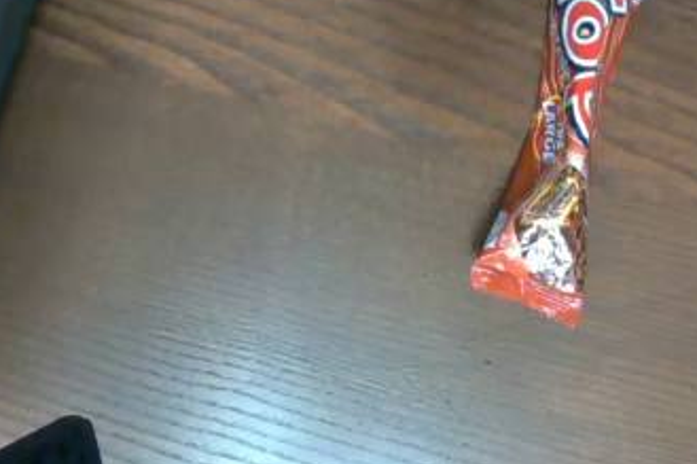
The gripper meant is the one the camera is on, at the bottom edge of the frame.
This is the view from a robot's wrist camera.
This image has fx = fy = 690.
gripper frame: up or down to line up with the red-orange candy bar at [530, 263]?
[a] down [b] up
a
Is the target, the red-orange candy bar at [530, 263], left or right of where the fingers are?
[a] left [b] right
b
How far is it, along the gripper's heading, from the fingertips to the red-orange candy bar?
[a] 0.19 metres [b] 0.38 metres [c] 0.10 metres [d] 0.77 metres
a
